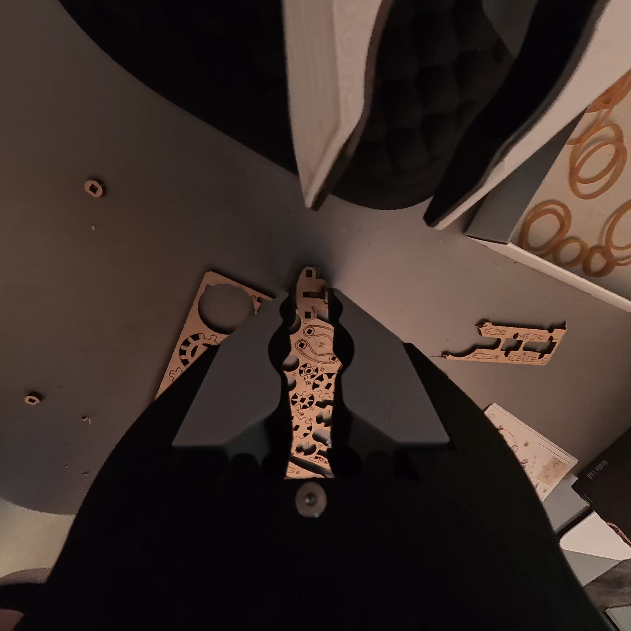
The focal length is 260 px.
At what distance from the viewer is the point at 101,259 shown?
137mm

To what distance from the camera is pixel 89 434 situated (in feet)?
0.592

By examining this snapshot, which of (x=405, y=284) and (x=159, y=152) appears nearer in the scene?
(x=159, y=152)

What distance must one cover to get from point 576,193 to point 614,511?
28.4 cm

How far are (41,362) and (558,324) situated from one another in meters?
0.335

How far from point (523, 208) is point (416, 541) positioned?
0.450ft

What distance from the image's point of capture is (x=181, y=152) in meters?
0.122

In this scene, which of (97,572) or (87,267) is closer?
(97,572)

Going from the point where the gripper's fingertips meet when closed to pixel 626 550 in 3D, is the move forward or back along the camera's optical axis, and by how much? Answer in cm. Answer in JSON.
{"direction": "forward", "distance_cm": 19.2}

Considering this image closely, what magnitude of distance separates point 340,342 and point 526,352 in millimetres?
167

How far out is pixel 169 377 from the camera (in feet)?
0.543

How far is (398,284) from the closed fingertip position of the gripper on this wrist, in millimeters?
53

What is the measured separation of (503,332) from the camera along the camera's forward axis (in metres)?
0.181

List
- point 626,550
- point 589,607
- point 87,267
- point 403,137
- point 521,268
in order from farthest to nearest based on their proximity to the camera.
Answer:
1. point 626,550
2. point 521,268
3. point 87,267
4. point 403,137
5. point 589,607

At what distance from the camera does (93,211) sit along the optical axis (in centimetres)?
12.7

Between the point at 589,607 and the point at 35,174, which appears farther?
the point at 35,174

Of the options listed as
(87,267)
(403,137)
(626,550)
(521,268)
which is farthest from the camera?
(626,550)

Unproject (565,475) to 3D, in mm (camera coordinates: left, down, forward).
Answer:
(-243, 156, 258)

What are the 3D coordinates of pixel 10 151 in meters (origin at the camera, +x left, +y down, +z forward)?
(0.132, -0.071, 0.115)

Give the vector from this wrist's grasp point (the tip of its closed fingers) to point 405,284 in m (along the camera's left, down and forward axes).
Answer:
(-0.056, -0.006, 0.009)

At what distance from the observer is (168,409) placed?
7.2cm

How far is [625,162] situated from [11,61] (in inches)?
11.41

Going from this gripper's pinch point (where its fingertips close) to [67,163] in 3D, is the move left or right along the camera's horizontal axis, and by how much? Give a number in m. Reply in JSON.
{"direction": "left", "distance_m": 0.110}

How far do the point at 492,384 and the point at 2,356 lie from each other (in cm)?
32.1

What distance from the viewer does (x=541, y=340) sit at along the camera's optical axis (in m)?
0.187

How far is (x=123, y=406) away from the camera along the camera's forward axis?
17.4 cm

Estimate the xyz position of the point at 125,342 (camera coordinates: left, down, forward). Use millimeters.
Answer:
(113, 16, 156)
